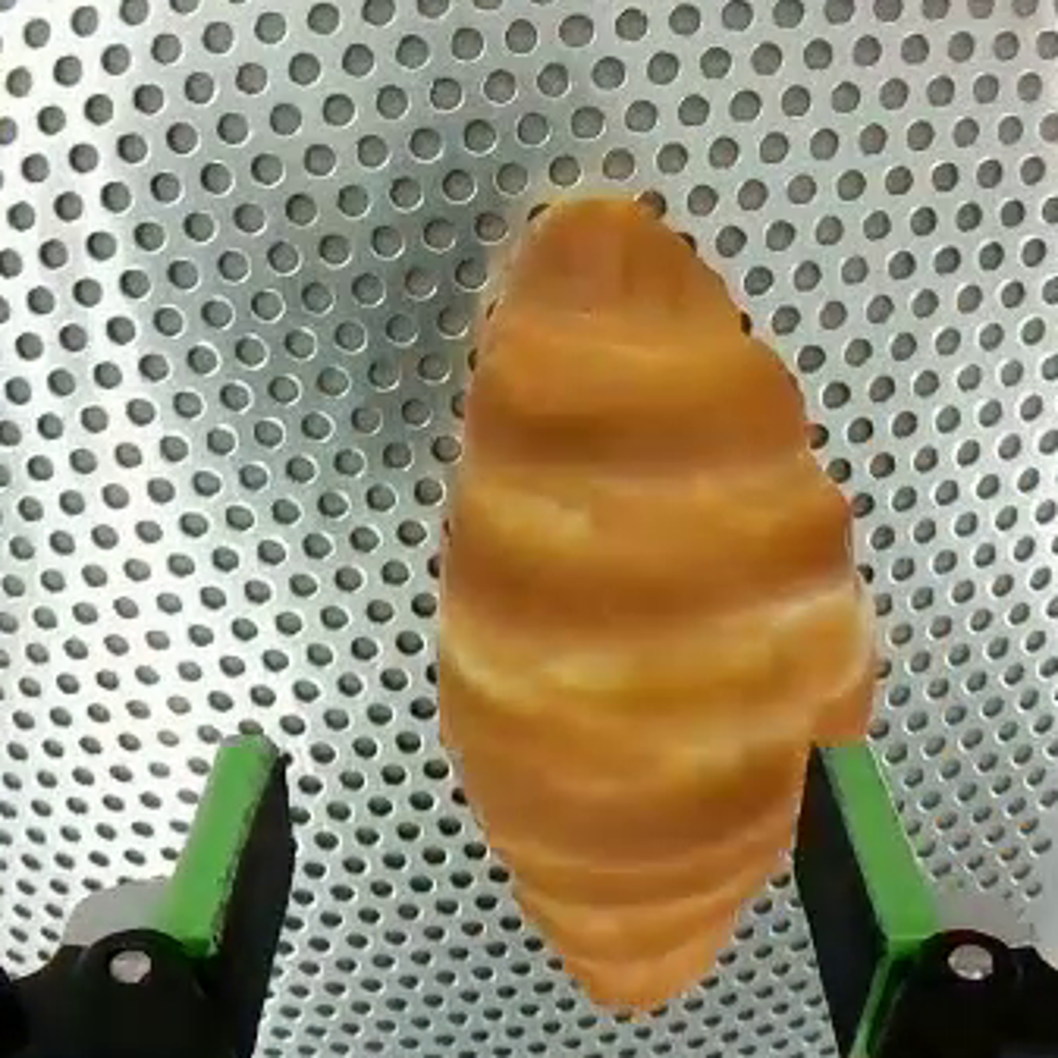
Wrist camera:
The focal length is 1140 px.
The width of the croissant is 6.3 cm.
